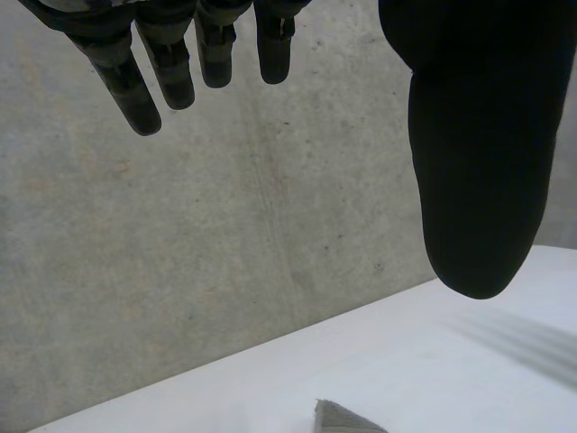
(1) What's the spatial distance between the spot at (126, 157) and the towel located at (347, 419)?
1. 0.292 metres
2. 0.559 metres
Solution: 2.
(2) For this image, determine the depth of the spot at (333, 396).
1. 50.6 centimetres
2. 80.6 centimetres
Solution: 1.
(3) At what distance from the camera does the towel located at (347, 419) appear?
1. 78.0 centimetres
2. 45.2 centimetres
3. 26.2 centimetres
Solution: 2.
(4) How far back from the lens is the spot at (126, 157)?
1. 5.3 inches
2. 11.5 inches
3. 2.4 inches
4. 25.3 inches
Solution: 4.
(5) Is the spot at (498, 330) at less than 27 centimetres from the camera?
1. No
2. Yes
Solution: 1.
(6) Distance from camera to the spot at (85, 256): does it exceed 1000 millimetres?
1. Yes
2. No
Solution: 2.
